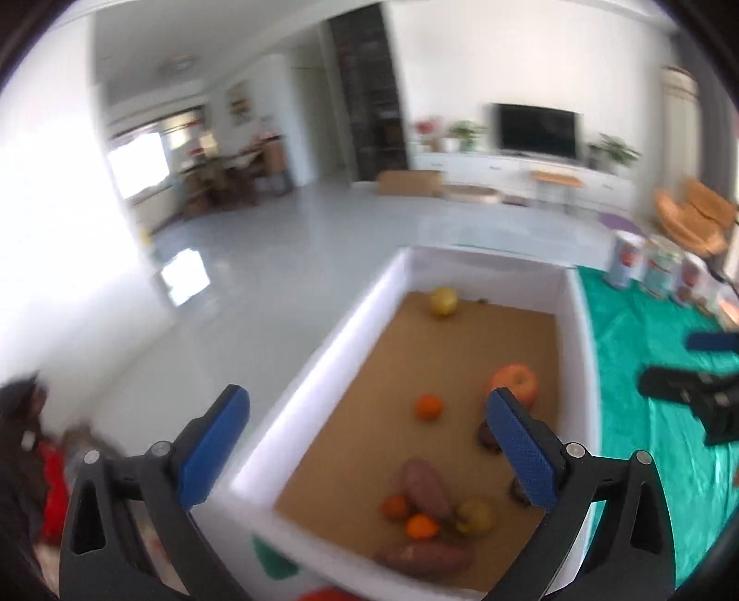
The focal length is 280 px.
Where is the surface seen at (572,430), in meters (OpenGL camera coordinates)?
(0.208, -0.125, -0.212)

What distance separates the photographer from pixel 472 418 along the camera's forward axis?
306mm

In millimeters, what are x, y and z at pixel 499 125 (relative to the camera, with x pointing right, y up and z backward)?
(1302, 1758, -2149)

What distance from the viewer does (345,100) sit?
267.0 cm

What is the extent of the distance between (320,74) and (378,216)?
308.9cm

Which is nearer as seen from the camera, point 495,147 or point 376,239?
point 376,239

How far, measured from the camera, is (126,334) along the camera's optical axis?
1282 millimetres

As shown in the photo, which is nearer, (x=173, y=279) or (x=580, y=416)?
(x=580, y=416)

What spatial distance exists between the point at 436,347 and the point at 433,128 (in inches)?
115.36

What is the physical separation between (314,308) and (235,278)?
2.762 ft

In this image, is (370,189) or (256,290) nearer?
(256,290)

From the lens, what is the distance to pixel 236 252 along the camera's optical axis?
2.355m

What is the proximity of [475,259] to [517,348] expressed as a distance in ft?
0.510

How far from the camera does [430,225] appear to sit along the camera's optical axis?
208.9 cm

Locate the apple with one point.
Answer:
[515,384]

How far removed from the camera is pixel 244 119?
3537mm

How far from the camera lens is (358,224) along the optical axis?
2.306 m

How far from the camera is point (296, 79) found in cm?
311.5
